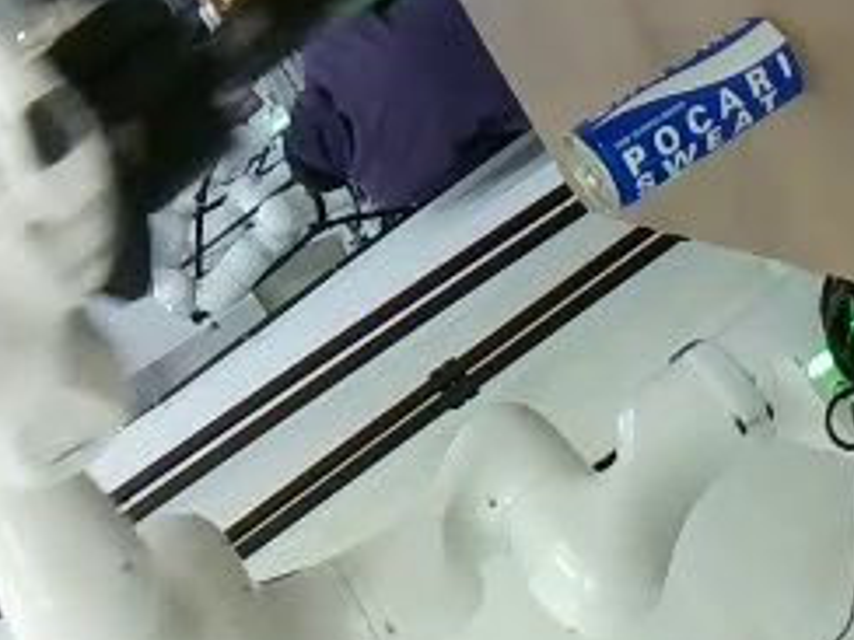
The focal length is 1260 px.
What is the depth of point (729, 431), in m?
1.102
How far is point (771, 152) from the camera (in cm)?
78.0
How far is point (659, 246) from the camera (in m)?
1.797
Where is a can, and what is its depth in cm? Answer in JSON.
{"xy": [726, 89], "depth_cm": 66.2}
